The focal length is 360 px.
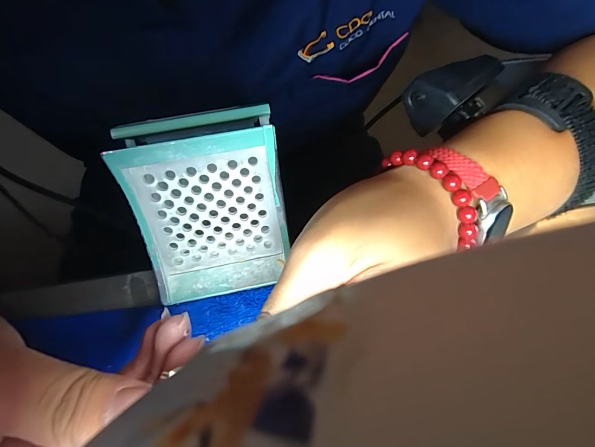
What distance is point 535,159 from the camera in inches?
6.79

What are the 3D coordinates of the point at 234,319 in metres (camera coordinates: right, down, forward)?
(-0.035, 0.053, 0.197)

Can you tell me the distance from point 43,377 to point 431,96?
222 millimetres

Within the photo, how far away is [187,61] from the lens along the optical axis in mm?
243

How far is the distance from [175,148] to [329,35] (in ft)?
0.513

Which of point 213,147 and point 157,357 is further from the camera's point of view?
point 213,147

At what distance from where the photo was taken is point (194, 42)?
0.236 metres

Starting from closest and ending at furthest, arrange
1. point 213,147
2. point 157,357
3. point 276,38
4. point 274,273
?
point 157,357 → point 213,147 → point 274,273 → point 276,38

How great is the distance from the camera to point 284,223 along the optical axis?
191 millimetres

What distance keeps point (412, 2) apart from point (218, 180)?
18.7cm

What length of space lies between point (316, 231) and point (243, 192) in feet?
0.200

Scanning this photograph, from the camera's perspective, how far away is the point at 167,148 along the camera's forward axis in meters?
0.153

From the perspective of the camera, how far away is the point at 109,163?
0.503 ft

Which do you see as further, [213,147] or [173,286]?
[173,286]

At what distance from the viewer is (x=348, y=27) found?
246mm

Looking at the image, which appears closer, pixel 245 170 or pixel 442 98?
pixel 245 170

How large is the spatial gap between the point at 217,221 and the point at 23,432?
0.369 ft

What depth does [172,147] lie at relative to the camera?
15.3 cm

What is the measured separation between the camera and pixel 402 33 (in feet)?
0.874

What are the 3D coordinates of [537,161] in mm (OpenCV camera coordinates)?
(117, -30, 173)

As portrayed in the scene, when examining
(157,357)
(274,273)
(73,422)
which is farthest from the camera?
(274,273)

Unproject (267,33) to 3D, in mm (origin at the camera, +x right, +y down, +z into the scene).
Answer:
(-19, -120, 225)

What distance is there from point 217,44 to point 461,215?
18.6 centimetres
